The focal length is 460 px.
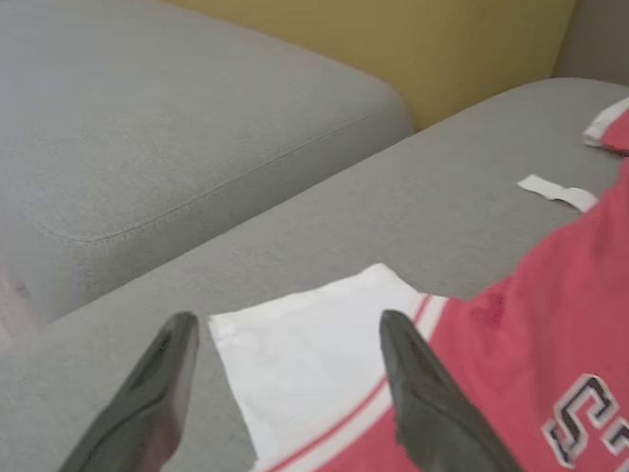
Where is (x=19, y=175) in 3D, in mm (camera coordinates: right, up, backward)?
(-357, 75, -540)

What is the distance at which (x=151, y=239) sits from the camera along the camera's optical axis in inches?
18.82

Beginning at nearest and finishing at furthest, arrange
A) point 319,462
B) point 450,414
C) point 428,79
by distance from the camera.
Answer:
1. point 450,414
2. point 319,462
3. point 428,79

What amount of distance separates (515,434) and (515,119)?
40.8 centimetres

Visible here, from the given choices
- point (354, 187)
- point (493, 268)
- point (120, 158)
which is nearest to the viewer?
point (493, 268)

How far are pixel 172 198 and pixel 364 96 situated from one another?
32.6cm

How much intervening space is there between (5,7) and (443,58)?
0.988 m

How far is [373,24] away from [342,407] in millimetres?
667

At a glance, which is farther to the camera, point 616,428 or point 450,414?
point 616,428

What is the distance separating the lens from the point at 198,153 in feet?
1.778

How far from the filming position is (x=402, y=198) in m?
0.419

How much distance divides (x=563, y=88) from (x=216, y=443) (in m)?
0.628

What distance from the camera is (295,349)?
28.1 cm

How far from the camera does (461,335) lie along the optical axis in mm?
271

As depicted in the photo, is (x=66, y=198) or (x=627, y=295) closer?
(x=627, y=295)

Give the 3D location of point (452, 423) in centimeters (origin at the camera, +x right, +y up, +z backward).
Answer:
(2.3, -3.0, -7.2)

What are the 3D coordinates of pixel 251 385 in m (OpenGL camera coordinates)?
(-0.037, -0.088, -0.262)

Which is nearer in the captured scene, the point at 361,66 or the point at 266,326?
the point at 266,326

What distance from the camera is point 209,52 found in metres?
0.768

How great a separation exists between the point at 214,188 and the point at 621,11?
71.9 centimetres

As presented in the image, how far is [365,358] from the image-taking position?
27.3cm

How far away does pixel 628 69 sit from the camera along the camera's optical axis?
31.60 inches

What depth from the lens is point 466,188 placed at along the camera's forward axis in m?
0.423
